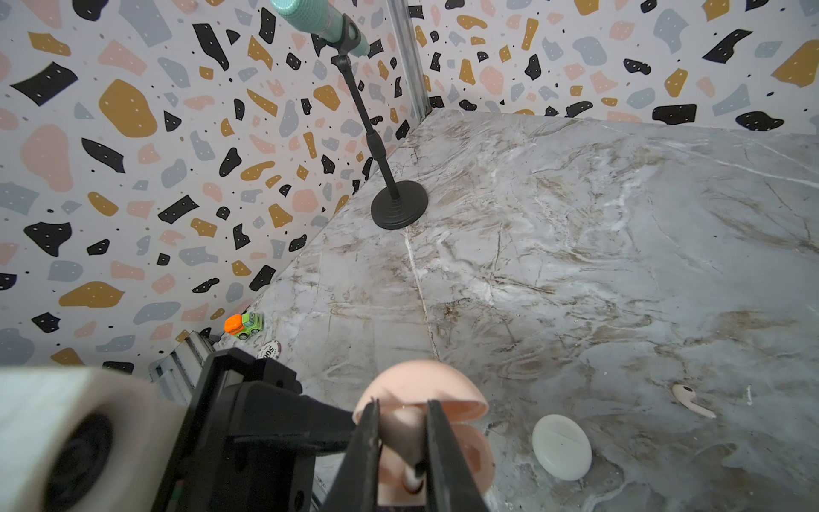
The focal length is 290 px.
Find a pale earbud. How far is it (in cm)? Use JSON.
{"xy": [402, 436], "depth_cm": 8.9}
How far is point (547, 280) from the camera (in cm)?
38.8
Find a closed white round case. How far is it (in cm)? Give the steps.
Position in the image: (561, 446)
Endpoints: (543, 466), (581, 428)
Span in the image = √((581 − 543)² + (466 − 428)²) = 54 px
Real span ≈ 5.0 cm
Distance from the camera = focal length × real span / span in the image = 290 × 5.0 / 54 = 26.9 cm
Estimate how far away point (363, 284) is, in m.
0.479
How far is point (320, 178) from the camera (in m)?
0.645
